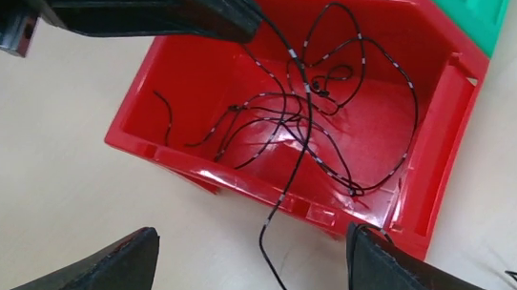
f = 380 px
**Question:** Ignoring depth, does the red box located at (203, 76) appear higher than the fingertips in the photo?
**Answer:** yes

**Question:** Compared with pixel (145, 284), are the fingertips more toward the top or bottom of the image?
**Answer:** top

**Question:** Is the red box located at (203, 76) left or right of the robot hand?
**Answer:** left

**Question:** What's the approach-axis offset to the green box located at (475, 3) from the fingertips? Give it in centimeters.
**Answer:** approx. 12 centimeters

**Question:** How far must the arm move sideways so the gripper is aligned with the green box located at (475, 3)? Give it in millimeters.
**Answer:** right by 120 millimeters

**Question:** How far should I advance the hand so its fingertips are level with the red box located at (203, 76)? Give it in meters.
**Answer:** approx. 0.14 meters

